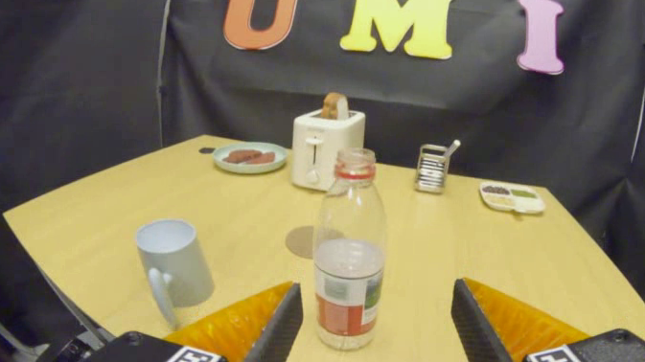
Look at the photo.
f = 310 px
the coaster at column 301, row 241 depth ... 18 in.
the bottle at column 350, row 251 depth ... 9 in.
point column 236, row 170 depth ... 28 in.
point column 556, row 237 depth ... 18 in.
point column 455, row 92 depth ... 32 in.
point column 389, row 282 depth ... 15 in.
